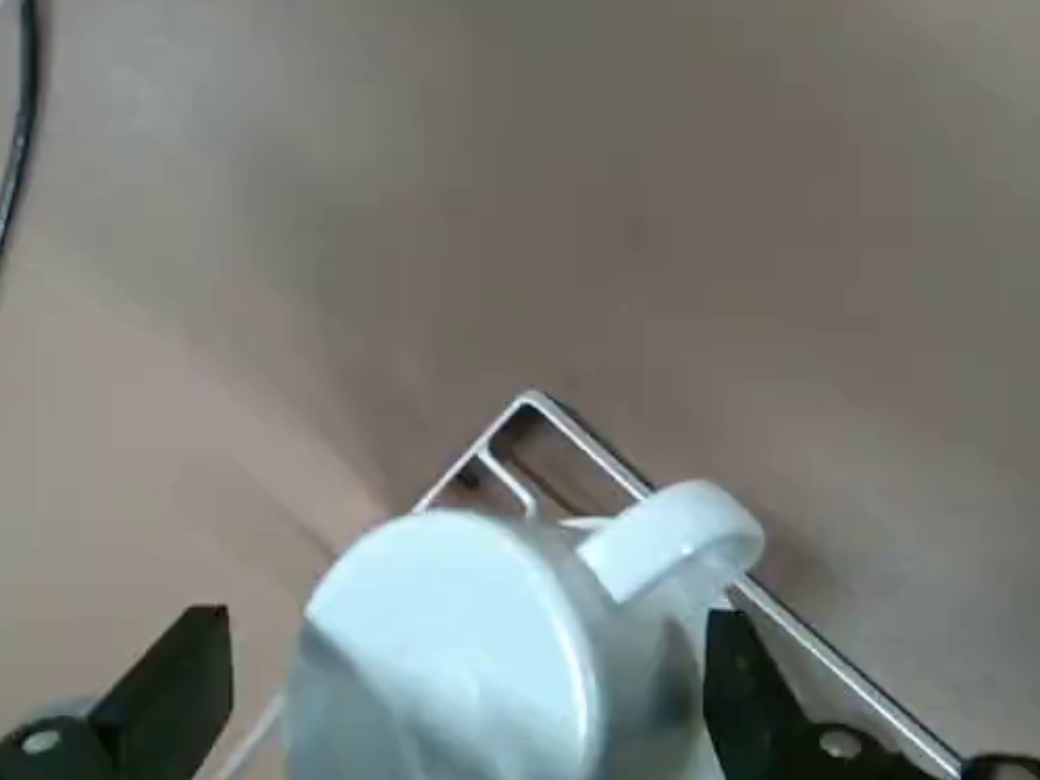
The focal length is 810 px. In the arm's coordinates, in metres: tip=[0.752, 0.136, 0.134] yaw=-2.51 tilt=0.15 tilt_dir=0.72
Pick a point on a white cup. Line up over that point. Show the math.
White cup: at (491, 691)
Going straight down, the gripper lands at: (472, 622)
Gap right in the picture ≈ 0.010 m
Gap up in the picture ≈ 0.004 m
Picture right, in the arm's axes = (cos(yaw), sin(yaw)) = (cos(-2.51), sin(-2.51)) = (-0.807, -0.590)
Picture up, in the arm's axes = (-sin(yaw), cos(yaw)) = (0.590, -0.807)
Move = gap right × picture right + gap up × picture up = 0.010 × (-0.807, -0.590) + 0.004 × (0.590, -0.807) = (-0.006, -0.009) m
Goal = tip + move = (0.752, 0.136) + (-0.006, -0.009) = (0.746, 0.127) m
Length of the move = √((-0.006)² + (-0.009)²) = 0.011 m
Lined up before moving (within 0.02 m)? 0.011 < 0.02, so yes
